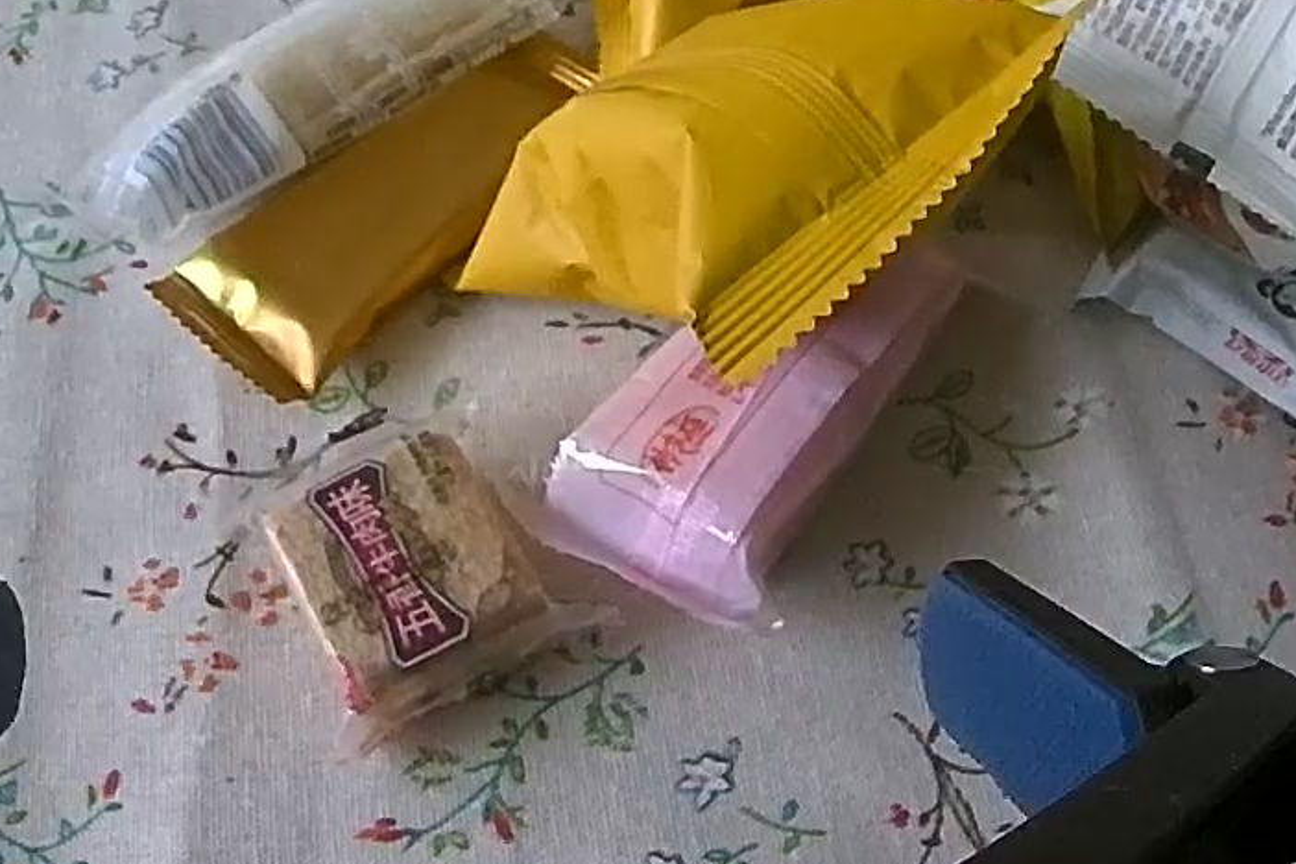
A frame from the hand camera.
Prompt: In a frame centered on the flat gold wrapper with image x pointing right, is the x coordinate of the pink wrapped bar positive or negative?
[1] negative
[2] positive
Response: 2

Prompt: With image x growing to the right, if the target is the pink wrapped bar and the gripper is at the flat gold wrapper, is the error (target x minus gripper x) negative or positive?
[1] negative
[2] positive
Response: 2

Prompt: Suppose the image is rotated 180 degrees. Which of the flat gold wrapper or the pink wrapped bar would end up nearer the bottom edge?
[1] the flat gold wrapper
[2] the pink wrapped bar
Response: 1

